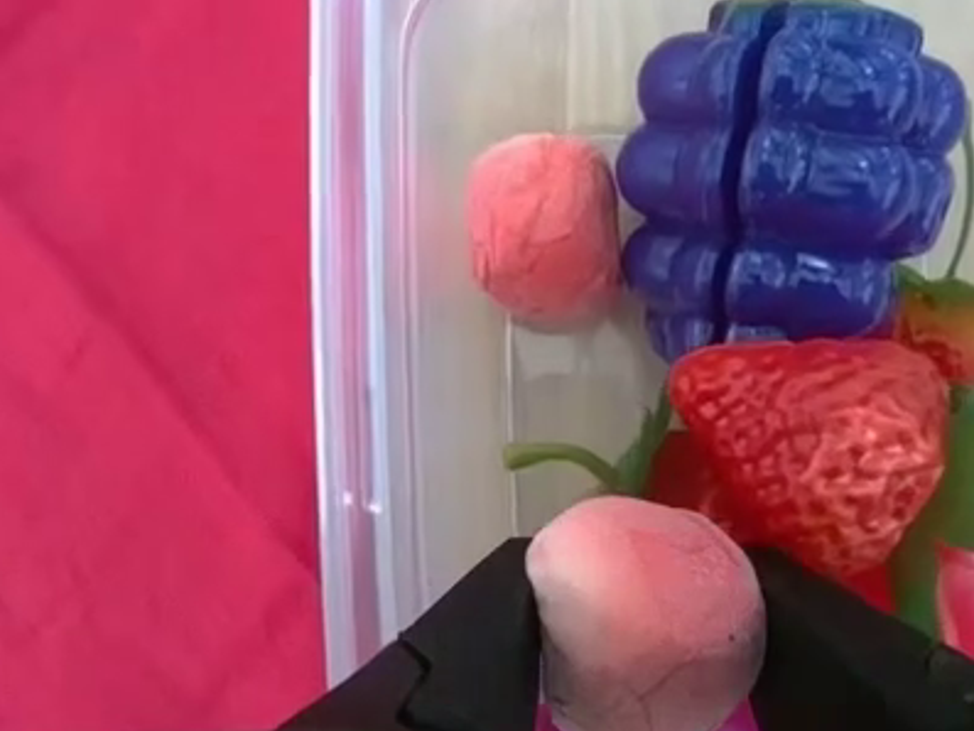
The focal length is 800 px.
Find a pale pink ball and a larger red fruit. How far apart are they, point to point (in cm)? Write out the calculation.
Pale pink ball: at (639, 572), depth ≈ 8.5 cm
Larger red fruit: at (813, 415), depth ≈ 9.5 cm
Offset in the image plane ≈ 2.8 cm
Depth offset = 9.5 - 8.5 = 1.0 cm
Total distance = √(offset in the image plane² + depth offset²) = √(2.8² + 1.0²) = 3.0 cm
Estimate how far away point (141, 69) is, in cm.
13.8
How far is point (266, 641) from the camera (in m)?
0.139
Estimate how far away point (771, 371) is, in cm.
9.9
